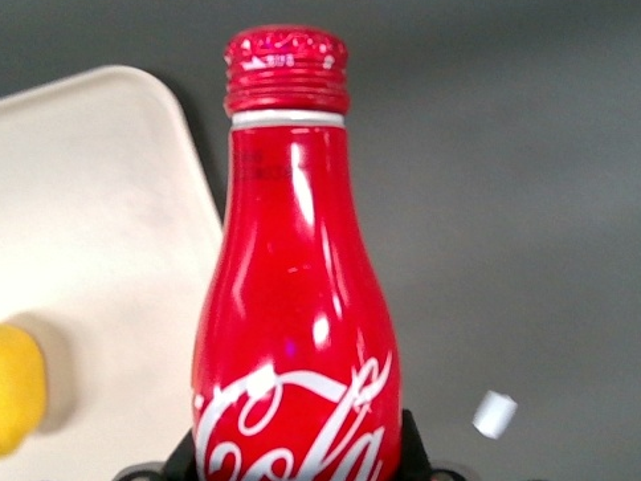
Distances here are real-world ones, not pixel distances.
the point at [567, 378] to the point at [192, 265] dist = 10 inches
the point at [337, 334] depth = 4 inches
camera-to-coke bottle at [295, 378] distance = 4 inches
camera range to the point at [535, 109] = 12 inches
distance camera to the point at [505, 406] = 13 inches
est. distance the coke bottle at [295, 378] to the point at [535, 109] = 11 inches
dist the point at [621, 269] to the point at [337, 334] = 12 inches
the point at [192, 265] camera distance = 13 inches
